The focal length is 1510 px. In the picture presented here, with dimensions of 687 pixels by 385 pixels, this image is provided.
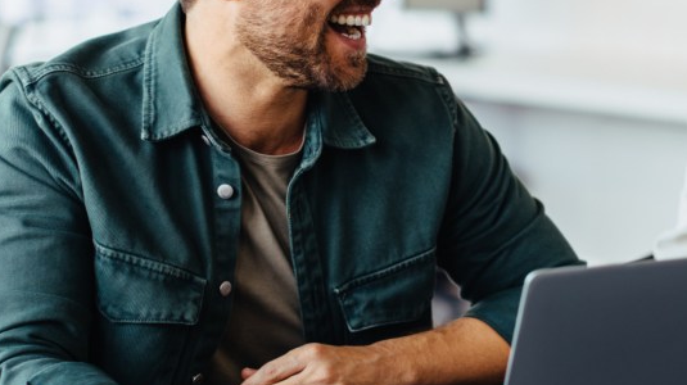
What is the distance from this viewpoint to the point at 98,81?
1.86 metres

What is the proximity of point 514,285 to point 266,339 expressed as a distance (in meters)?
0.35

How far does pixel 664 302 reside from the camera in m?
1.34

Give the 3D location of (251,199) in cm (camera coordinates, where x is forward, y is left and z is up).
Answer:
(189, 11, -1)

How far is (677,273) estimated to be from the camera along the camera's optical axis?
1.34 meters

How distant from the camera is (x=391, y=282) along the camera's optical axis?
193cm

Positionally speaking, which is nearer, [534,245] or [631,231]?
[534,245]

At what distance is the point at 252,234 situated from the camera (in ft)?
6.18

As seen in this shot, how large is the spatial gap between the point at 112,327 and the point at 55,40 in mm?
4967

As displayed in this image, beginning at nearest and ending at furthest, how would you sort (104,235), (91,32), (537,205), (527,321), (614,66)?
(527,321)
(104,235)
(537,205)
(614,66)
(91,32)

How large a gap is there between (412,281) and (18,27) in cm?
321

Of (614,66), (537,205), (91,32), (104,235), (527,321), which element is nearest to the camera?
(527,321)

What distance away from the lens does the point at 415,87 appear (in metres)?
2.04

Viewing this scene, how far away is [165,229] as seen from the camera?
1798mm

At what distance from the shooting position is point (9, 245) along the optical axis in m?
1.70

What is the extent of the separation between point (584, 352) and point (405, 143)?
69cm

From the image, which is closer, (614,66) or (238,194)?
(238,194)

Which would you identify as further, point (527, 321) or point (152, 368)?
point (152, 368)

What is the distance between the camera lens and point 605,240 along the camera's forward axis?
492cm

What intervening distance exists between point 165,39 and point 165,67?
0.18 ft

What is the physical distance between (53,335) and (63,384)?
0.10 m

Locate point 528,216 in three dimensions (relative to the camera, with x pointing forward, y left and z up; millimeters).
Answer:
(2047, -252, -33)

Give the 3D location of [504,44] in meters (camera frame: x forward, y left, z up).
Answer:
(5.36, -0.57, 0.53)
